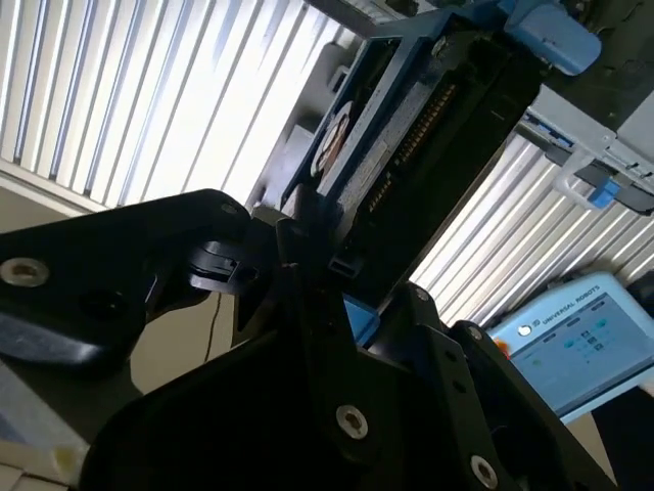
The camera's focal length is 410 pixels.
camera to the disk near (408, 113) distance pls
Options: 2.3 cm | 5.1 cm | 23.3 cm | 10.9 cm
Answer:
10.9 cm
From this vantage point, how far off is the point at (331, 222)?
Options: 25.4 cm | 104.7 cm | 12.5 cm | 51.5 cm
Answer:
12.5 cm
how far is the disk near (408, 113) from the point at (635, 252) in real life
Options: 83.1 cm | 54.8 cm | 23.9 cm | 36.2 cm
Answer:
54.8 cm
